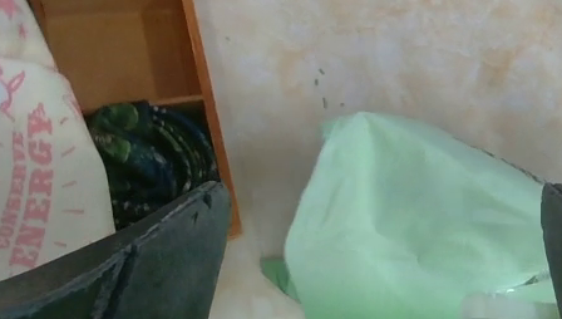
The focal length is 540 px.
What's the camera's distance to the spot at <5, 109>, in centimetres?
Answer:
roughly 24.8 cm
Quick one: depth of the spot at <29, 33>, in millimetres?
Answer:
roughly 267 mm
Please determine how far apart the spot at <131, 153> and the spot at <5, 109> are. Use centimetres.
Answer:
roughly 7.5 cm
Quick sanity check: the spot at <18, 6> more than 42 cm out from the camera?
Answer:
no
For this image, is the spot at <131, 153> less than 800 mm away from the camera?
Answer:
yes
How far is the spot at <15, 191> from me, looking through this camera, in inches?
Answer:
roughly 9.9 in
